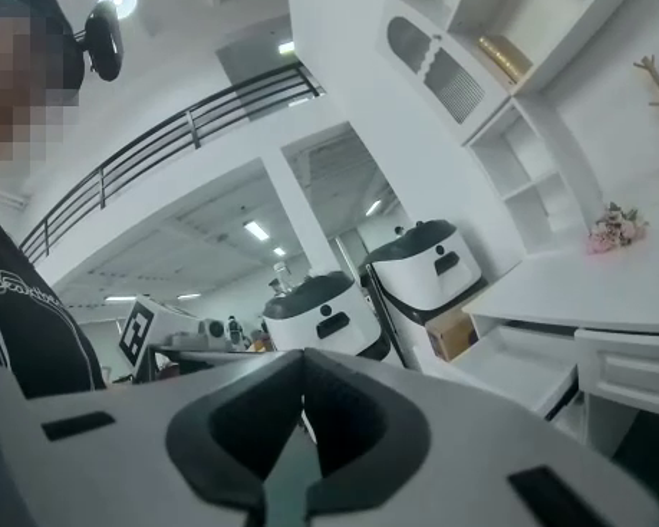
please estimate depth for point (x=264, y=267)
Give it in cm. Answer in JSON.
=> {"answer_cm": 624.7}
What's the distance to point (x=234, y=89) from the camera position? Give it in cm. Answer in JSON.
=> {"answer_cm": 214.7}
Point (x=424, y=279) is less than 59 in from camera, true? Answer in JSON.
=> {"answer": true}
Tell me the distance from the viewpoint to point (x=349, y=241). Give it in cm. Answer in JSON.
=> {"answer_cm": 626.0}
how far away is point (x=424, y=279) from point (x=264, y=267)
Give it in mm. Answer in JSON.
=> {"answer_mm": 5698}
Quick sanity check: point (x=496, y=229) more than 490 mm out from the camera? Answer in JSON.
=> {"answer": true}
